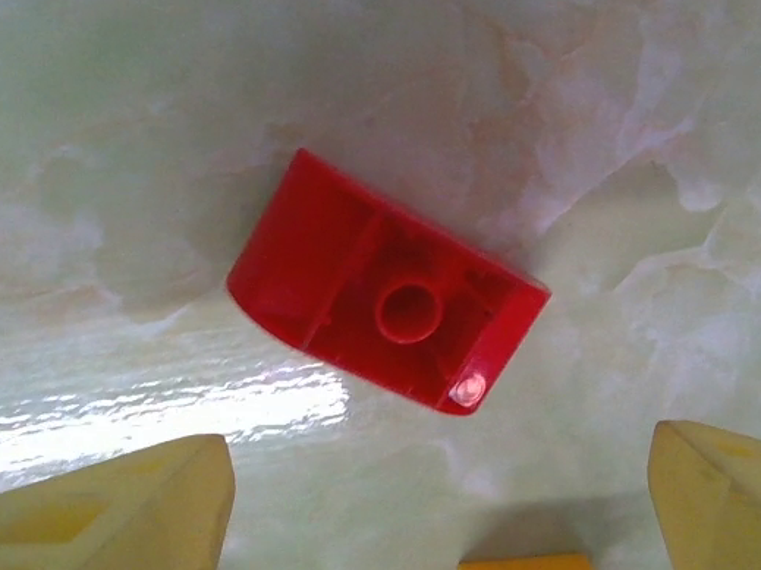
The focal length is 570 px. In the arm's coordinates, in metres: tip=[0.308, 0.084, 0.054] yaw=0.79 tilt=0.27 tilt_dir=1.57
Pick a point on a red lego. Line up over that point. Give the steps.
Red lego: at (389, 304)
Where the gripper would land: (416, 385)
Error right in the image: about -0.004 m
Error up in the image: about 0.017 m
Image right, in the arm's axes = (cos(yaw), sin(yaw)) = (cos(0.79), sin(0.79)) = (0.704, 0.710)
Image up, in the arm's axes = (-sin(yaw), cos(yaw)) = (-0.710, 0.704)
Move = error right * image right + error up * image up = -0.004 * (0.704, 0.710) + 0.017 * (-0.710, 0.704) = (-0.015, 0.009) m
Goal = tip + move = (0.308, 0.084) + (-0.015, 0.009) = (0.293, 0.093) m
Length of the move = sqrt((-0.015)^2 + 0.009^2) = 0.017 m
Lined up to begin with (within 0.02 m)? 0.017 < 0.02, so yes
